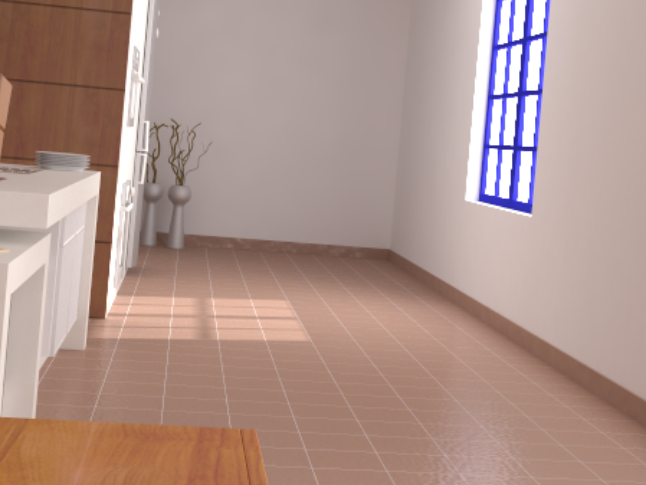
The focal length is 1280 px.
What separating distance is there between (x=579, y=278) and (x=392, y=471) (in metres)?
2.29

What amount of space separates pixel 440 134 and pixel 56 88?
12.5 feet

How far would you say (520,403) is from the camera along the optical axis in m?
5.36

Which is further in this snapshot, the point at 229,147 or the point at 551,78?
the point at 229,147

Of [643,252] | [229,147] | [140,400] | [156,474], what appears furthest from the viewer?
[229,147]

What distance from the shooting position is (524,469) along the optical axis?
13.9 feet

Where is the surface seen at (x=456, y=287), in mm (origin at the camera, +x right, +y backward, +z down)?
(921, -8766, 305)

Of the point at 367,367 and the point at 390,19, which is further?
the point at 390,19

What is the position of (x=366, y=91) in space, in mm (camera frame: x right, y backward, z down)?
(394, -11568, -1377)

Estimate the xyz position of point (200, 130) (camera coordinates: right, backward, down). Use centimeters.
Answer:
(-109, -1144, -101)

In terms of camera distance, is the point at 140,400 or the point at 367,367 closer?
the point at 140,400

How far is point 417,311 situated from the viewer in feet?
26.7

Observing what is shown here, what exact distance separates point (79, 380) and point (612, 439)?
208 cm

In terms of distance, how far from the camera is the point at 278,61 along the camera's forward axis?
11463 millimetres

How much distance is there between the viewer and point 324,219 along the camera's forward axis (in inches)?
458

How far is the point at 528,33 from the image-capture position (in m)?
7.72

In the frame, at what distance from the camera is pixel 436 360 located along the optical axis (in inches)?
248

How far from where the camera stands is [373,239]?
11686 millimetres

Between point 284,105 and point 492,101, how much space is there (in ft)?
10.8

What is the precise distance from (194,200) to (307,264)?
1.41 m

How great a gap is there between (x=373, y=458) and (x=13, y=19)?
3490 mm

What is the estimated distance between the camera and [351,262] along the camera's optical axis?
439 inches

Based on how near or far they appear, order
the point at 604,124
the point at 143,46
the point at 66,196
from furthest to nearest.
the point at 143,46, the point at 604,124, the point at 66,196
